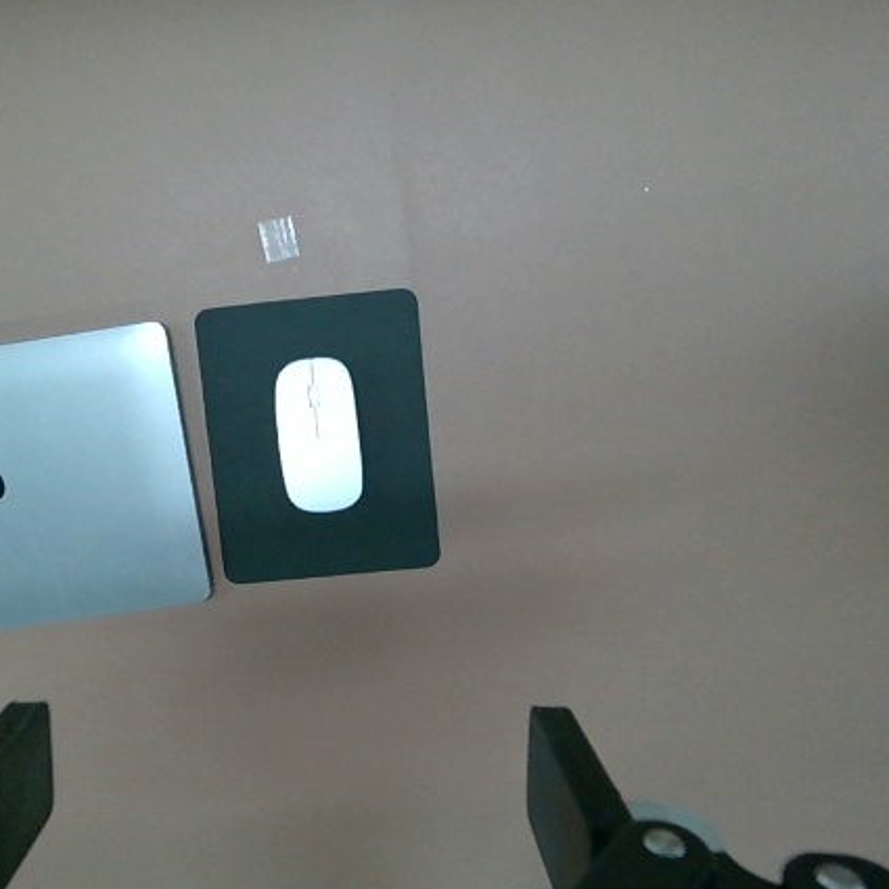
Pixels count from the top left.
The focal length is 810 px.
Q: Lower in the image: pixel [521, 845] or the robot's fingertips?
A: Pixel [521, 845].
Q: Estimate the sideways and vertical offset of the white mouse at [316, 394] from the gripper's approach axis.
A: 1.0 cm to the left, then 4.2 cm up.
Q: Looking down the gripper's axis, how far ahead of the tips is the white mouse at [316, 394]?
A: 43.4 cm.
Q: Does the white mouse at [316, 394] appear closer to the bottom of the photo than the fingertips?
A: No.
